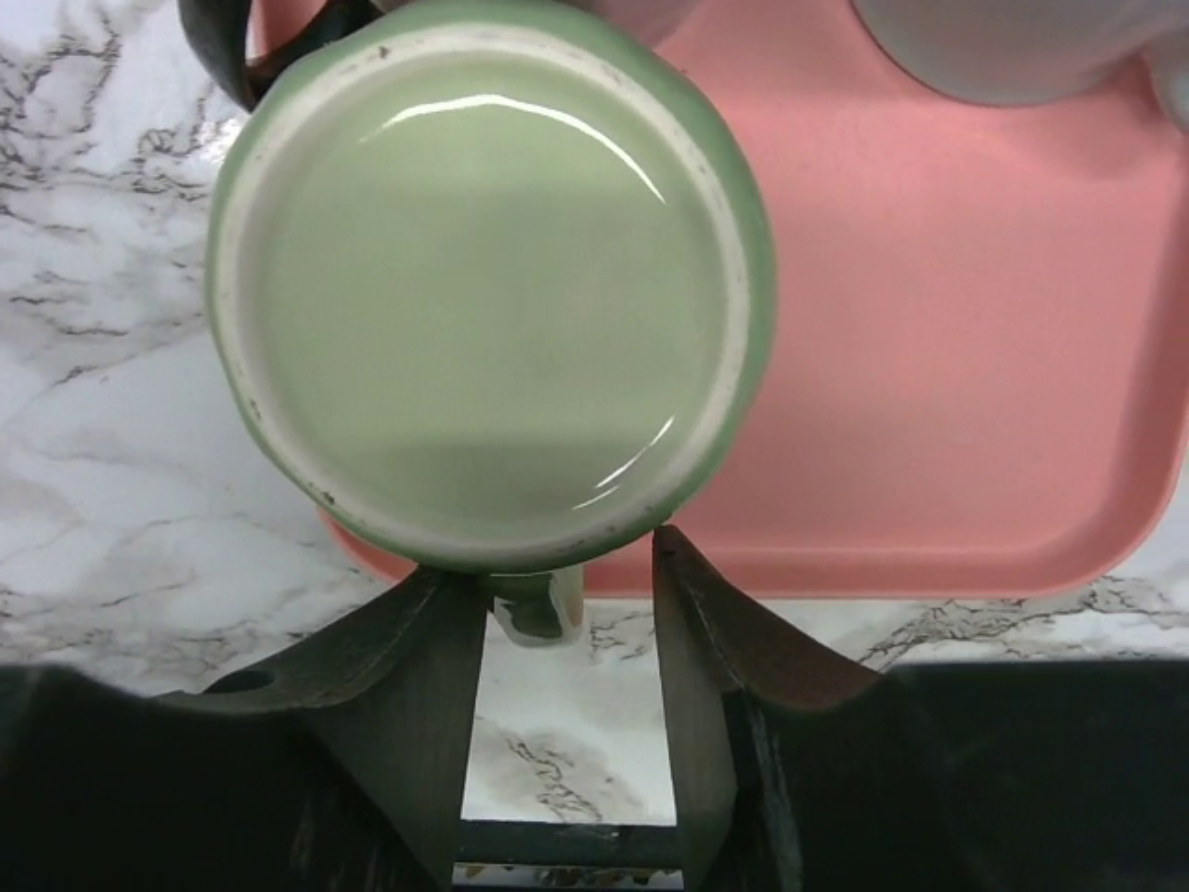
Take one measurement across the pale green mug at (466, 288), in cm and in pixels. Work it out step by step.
Actual size ≈ 7.5 cm
Edge pixels: (207, 288), (773, 288)
Size in pixels = 773 − 207 = 566 px
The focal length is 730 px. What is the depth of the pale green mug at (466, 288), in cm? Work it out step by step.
Distance = focal length × actual size / size in pixels = 730 × 7.5 / 566 = 9.7 cm
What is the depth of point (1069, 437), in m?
0.190
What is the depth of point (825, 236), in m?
0.177
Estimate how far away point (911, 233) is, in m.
0.176
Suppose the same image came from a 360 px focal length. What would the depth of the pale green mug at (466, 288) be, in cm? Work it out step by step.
Distance = focal length × actual size / size in pixels = 360 × 7.5 / 566 = 4.8 cm
